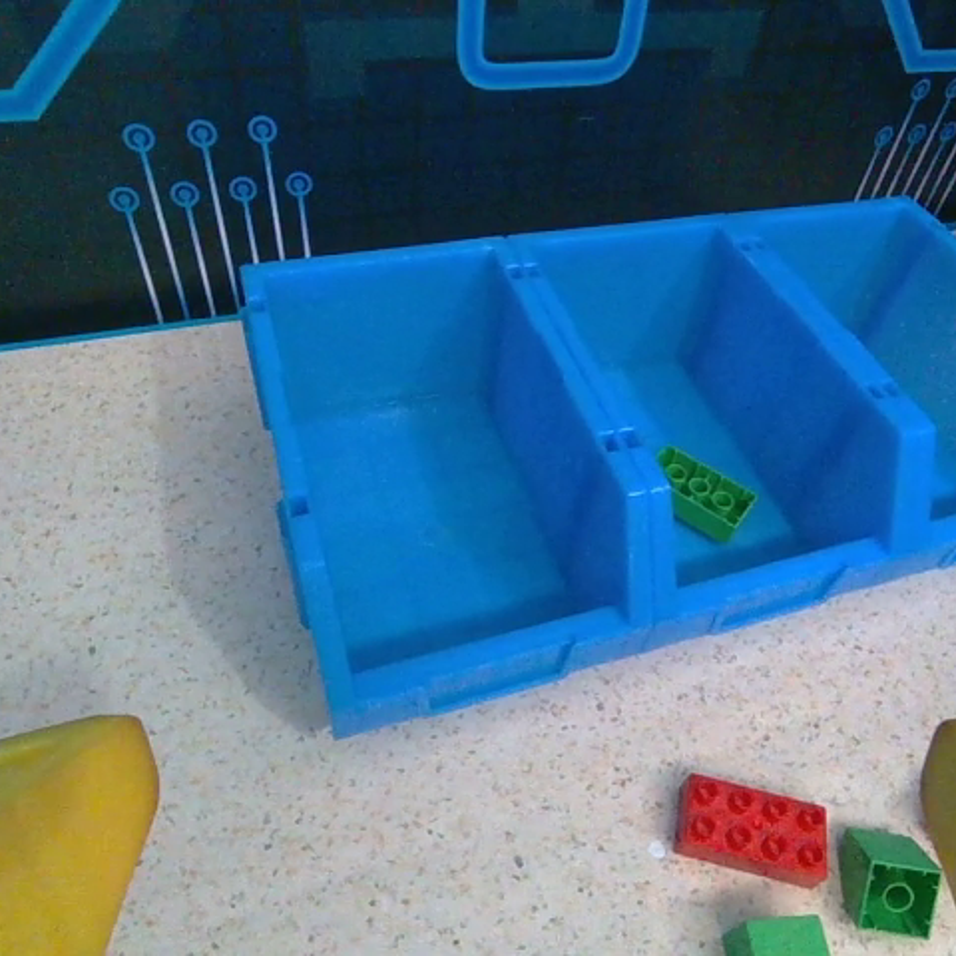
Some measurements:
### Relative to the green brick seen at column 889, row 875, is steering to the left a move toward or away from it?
away from

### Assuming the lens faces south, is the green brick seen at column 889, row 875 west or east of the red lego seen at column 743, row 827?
west

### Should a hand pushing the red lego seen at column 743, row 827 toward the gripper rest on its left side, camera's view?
no

